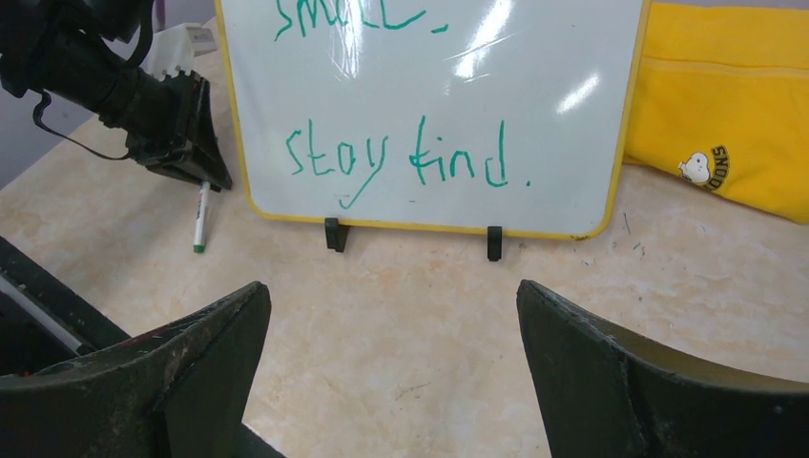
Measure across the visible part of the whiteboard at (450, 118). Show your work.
True size ≈ 34.3 cm
Edges: (235, 118), (626, 118)
Size in the image = 626 - 235 = 391 px
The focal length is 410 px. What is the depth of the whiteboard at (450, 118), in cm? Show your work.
Depth = focal length * true size / size in the image = 410 * 34.3 / 391 = 36.0 cm
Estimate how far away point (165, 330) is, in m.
0.10
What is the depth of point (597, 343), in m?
0.09
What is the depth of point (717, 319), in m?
0.34
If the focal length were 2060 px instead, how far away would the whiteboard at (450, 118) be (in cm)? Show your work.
Depth = focal length * true size / size in the image = 2060 * 34.3 / 391 = 180.7 cm
